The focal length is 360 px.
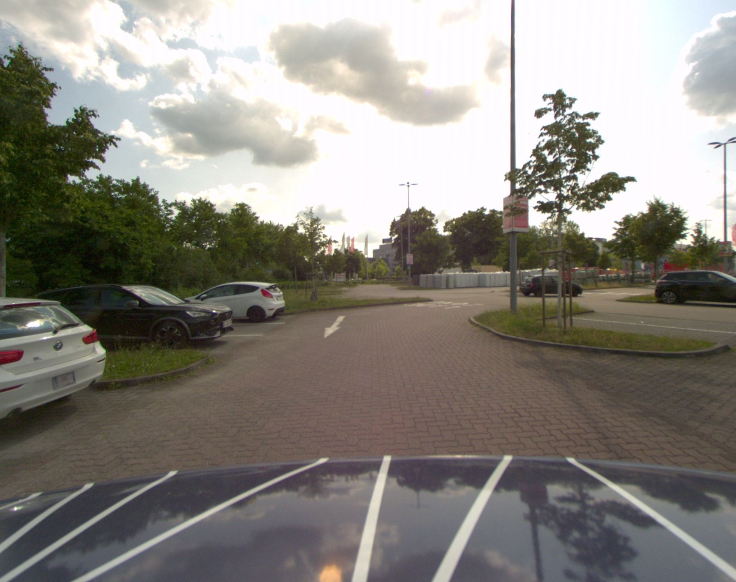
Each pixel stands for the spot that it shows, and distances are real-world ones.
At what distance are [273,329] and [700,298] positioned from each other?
18377 mm

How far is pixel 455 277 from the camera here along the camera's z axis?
4293 centimetres

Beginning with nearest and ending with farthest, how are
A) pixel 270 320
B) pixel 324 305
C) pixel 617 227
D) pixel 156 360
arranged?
pixel 156 360
pixel 270 320
pixel 324 305
pixel 617 227

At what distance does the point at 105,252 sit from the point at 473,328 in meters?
16.1

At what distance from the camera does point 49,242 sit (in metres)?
15.3

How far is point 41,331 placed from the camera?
4.59 meters

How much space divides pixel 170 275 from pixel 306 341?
1729 centimetres

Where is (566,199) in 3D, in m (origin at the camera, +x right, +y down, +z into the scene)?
(4.69, -2.14, 8.06)

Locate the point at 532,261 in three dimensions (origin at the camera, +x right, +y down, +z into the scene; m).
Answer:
(27.38, -4.79, 57.28)

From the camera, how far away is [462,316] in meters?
13.8

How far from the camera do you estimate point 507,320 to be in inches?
429

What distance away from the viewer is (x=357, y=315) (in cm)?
1512

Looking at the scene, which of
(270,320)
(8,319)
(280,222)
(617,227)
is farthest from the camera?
(280,222)

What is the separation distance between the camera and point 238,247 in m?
48.0

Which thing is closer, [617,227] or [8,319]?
[8,319]

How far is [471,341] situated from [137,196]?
32.4m

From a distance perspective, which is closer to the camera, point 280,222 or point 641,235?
point 641,235

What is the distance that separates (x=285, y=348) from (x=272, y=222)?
7121cm

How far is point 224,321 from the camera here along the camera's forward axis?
28.7 feet

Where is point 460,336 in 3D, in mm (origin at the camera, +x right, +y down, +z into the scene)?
(2533, 1212, 9519)

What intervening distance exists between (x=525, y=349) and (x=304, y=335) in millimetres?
6058

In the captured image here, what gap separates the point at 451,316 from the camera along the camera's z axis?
1387 centimetres

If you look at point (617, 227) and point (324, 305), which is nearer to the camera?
point (324, 305)
